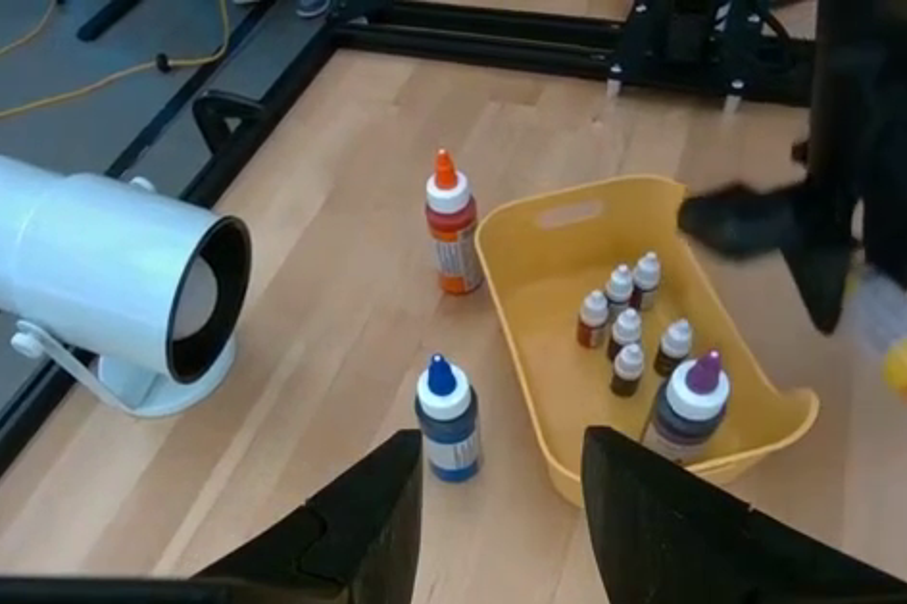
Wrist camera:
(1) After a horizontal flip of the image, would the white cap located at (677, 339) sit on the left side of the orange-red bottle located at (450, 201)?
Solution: Yes
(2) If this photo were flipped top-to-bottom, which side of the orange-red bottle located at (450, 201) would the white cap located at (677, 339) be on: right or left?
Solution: Right
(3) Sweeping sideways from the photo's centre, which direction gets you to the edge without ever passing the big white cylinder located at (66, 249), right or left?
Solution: Right
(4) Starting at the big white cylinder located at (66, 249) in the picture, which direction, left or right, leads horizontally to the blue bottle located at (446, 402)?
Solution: Right
